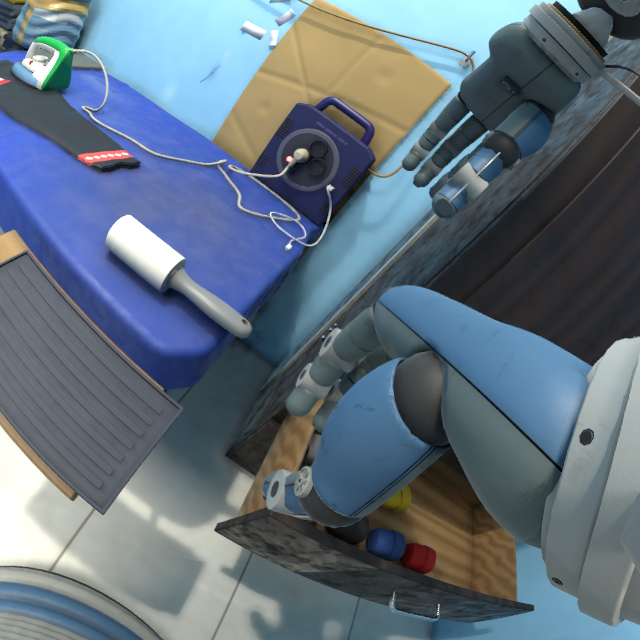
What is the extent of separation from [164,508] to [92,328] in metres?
0.61

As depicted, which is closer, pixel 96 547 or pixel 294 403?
pixel 294 403

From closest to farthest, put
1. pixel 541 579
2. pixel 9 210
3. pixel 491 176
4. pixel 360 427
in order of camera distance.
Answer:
pixel 360 427, pixel 491 176, pixel 9 210, pixel 541 579

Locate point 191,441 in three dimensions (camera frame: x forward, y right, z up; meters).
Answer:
(0.810, -0.362, -0.342)

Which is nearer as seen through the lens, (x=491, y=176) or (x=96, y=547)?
(x=491, y=176)

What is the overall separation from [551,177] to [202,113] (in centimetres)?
93.1

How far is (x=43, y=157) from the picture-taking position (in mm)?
349

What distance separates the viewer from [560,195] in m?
0.31

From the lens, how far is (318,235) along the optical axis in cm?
89.1

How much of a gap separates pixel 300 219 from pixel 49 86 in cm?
77.1

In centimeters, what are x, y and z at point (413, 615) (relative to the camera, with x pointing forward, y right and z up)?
(39.1, 17.1, -54.0)

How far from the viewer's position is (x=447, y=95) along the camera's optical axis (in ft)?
2.03

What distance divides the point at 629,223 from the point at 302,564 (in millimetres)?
719

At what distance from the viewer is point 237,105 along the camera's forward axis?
0.75m

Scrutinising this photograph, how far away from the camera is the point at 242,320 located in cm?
38.4

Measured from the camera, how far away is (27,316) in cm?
22.5

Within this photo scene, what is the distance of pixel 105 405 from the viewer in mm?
239

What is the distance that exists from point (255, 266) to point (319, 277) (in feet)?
1.49

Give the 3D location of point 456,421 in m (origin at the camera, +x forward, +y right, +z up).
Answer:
(0.090, 0.042, -0.032)

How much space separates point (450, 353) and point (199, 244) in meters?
0.46

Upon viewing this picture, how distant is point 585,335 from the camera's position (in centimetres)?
38.2

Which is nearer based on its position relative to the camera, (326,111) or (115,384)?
(115,384)

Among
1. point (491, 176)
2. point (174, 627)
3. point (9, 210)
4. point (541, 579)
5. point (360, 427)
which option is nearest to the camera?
point (360, 427)
